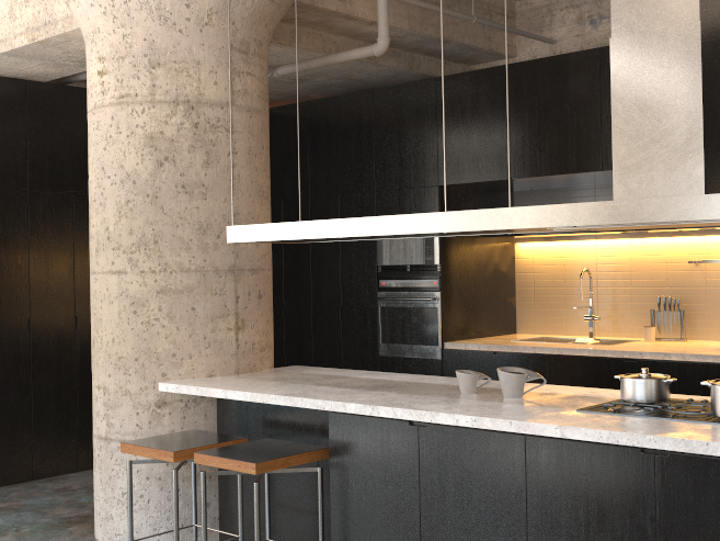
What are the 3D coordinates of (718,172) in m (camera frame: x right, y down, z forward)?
(1.35, -0.37, 3.56)

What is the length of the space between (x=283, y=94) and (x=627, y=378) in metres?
5.77

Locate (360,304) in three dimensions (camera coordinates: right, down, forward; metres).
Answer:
(0.00, 0.28, 8.16)

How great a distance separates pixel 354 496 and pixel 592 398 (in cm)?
114

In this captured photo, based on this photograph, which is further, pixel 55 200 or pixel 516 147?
pixel 55 200

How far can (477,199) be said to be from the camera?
25.9ft

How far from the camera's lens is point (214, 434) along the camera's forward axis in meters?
5.17

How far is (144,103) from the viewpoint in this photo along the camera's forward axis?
5.53 m

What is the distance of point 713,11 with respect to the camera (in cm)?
357

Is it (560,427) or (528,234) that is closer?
(560,427)

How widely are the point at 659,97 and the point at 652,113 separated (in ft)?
0.22

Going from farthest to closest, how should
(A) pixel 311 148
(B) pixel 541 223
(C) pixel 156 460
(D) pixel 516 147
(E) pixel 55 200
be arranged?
(A) pixel 311 148 > (E) pixel 55 200 > (D) pixel 516 147 > (C) pixel 156 460 > (B) pixel 541 223

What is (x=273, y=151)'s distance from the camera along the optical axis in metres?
8.89

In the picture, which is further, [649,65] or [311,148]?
[311,148]

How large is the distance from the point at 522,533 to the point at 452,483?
14.8 inches

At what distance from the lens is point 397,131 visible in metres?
7.84

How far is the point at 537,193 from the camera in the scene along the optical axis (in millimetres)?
8096

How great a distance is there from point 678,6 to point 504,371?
1787 millimetres

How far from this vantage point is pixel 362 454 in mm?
4322

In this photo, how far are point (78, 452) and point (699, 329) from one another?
4872 millimetres

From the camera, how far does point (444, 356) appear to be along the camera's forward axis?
7.53 m

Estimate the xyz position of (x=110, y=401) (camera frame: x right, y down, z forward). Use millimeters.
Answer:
(-1415, 741, 5654)

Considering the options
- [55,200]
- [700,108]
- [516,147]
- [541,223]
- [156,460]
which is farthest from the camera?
[55,200]
